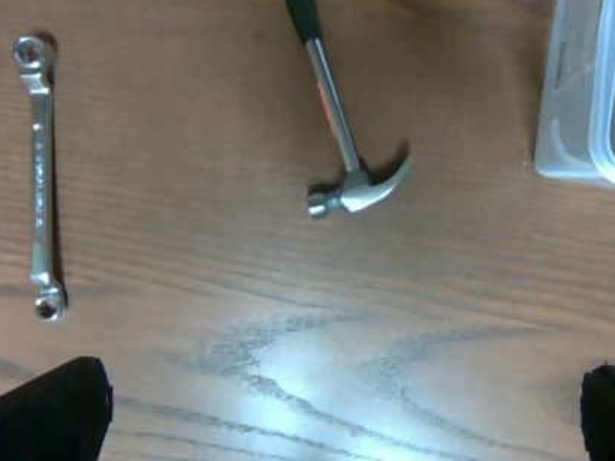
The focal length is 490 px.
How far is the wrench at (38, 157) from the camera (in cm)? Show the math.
True size ≈ 16.9 cm
Edge pixels: (33, 36), (47, 321)
Size in pixels = √((47 − 33)² + (321 − 36)²) = 285 px
Depth = focal length × true size ÷ size in pixels = 490 × 16.9 ÷ 285 = 29.1 cm
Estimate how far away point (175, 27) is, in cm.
29.0
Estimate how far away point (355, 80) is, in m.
0.291
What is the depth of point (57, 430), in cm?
8.0
